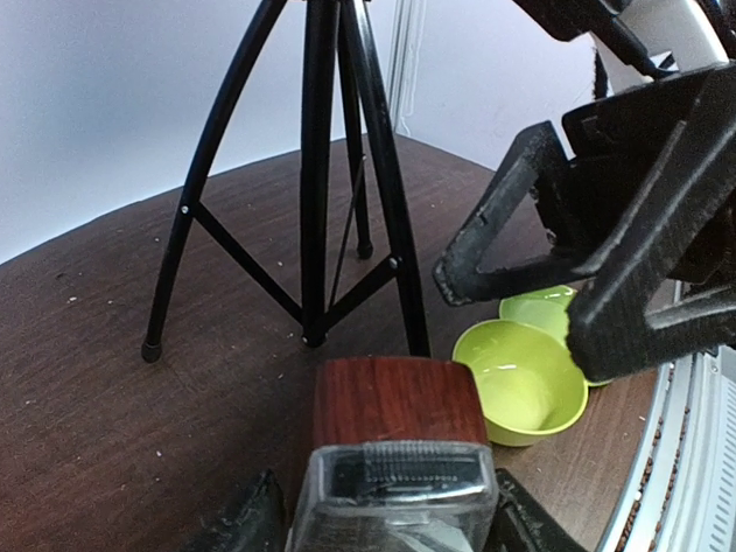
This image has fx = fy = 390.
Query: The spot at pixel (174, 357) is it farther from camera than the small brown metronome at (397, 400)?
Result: yes
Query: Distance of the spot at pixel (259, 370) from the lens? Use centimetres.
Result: Somewhere near 32.2cm.
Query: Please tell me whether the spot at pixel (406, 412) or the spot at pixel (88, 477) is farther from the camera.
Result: It would be the spot at pixel (88, 477).
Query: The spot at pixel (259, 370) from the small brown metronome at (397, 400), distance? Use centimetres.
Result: I'd say 26.9cm.
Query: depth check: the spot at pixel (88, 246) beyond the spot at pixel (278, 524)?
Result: yes
